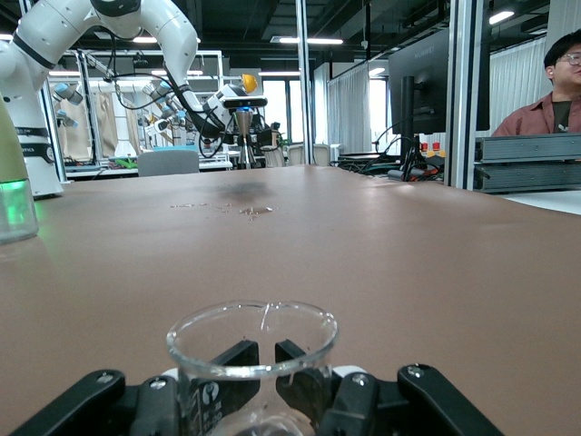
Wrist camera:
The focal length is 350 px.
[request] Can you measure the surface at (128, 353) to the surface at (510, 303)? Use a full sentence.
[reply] Measured point to point, the surface at (128, 353) and the surface at (510, 303) are 0.256 meters apart.
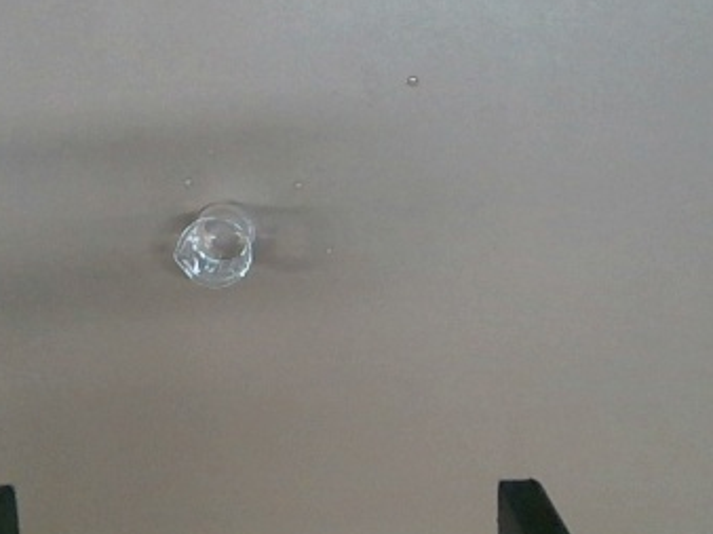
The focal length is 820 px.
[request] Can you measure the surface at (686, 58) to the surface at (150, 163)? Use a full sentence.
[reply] Measured point to point, the surface at (686, 58) and the surface at (150, 163) are 0.397 meters apart.
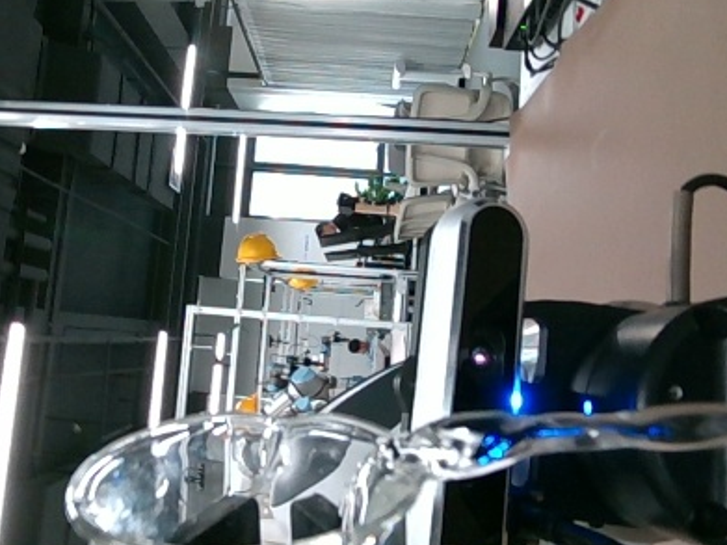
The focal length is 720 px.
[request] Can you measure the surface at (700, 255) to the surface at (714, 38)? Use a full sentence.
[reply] Measured point to point, the surface at (700, 255) and the surface at (714, 38) are 0.165 meters apart.
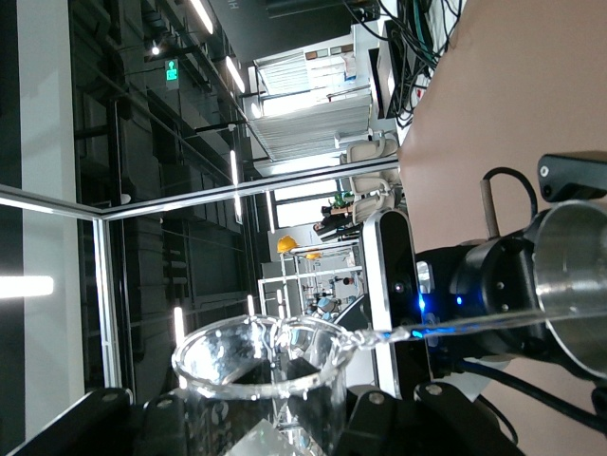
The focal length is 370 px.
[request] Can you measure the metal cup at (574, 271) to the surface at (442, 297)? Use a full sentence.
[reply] Measured point to point, the metal cup at (574, 271) and the surface at (442, 297) are 0.087 meters apart.
